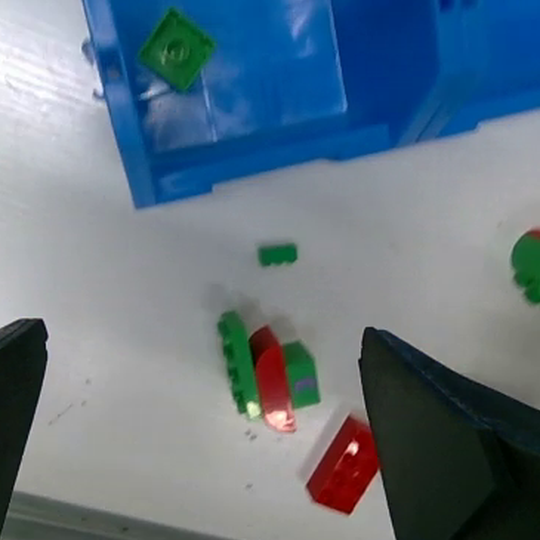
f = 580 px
[request] I'm curious how wide the small green brick at column 175, row 52 is. Round it.
[reply] About 3 cm.
[request] Any idea how far the blue bin at column 373, row 30 is from the small green brick at column 175, row 52? Round it.
[reply] About 10 cm.
[request] Give the depth of the blue bin relative to the camera. Round it.
[reply] About 30 cm.
